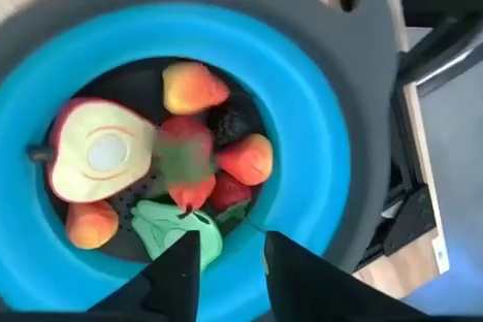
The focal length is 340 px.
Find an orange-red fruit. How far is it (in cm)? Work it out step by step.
Pixel: (246, 158)
Edge pixels: (229, 173), (271, 150)
Size in pixels = sqrt((271 - 229)^2 + (173 - 150)^2) = 48 px
Physical size ≈ 2.9 cm
Depth = focal length * physical size / size in pixels = 340 * 2.9 / 48 = 20.5 cm
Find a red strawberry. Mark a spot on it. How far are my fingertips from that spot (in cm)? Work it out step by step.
Where the fingertips would meet: pixel (234, 243), depth ≈ 10.9 cm
Red strawberry: pixel (232, 192), depth ≈ 21.6 cm
Ahead = object depth - fingertip depth = 21.6 - 10.9 = 10.7 cm
Right of the fingertips ≈ 0.9 cm
Down from the fingertips ≈ -1.5 cm
Total distance = sqrt(ahead^2 + right^2 + down^2) = sqrt(10.7^2 + 0.9^2 + (-1.5)^2) = 10.8 cm
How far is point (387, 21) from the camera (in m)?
0.13
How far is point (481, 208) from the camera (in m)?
1.81
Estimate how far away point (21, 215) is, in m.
0.17
